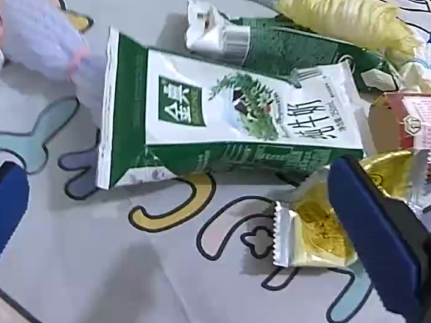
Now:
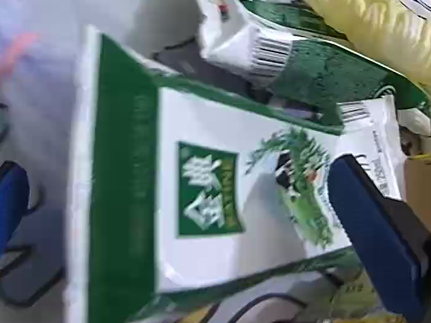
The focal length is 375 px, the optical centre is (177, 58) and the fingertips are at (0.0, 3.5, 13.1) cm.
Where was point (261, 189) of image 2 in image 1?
[221, 109]
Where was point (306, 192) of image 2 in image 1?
[264, 119]
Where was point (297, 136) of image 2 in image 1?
[243, 78]
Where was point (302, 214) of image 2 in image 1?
[256, 128]
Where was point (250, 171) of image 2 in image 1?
[212, 98]
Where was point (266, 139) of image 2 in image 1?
[220, 79]
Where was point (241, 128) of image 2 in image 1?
[202, 72]
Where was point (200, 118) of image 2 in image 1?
[175, 66]
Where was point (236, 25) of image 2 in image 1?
[212, 28]
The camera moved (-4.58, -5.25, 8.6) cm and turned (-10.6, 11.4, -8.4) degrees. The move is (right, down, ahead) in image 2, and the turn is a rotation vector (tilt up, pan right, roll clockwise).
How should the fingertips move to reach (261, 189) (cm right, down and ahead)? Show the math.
In image 1: (221, 109)
Lens distortion: significant, but it mostly cancels in the depth
Without the rotation = (221, 109) rotated by (10.6, -11.4, 8.4) degrees = (143, 40)
Disparity in y = 40 - 189 = -149 px
Pixels from centre = 40 - 58 = -18 px
Depth = (focal length * move down - pixels from centre * move ahead) / disparity = (375 * (-5.25) - (-18) * 8.6) / (-149) = (-1968.75 - (-154.8)) / (-149) = -1813.95 / (-149) = 12.2 cm
Right of the camera: about 2.9 cm
Down from the camera: about 4.5 cm
From the fingertips = (right, down, depth) - fingertips = (2.9, 4.5, 12.2) - (0.0, 3.5, 13.1) = (2.9, 1.0, -0.9) cm
Between the fingers? maybe
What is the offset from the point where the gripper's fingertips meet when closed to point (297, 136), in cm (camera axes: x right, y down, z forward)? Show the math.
In image 1: (243, 78)
Lens distortion: small
Without the rotation = (243, 78) rotated by (10.6, -11.4, 8.4) degrees = (169, 12)
Disparity in x = 169 - 297 = -128 px
Pixels from centre = 169 - 177 = -8 px
Depth = (focal length * move right - pixels from centre * move ahead) / disparity = (375 * (-4.58) - (-8) * 8.6) / (-128) = (-1717.5 - (-68.8)) / (-128) = -1648.7 / (-128) = 12.9 cm
Right of the camera: about 4.3 cm
Down from the camera: about 2.8 cm
From the fingertips = (right, down, depth) - fingertips = (4.3, 2.8, 12.9) - (0.0, 3.5, 13.1) = (4.3, -0.7, -0.2) cm
Between the fingers? maybe
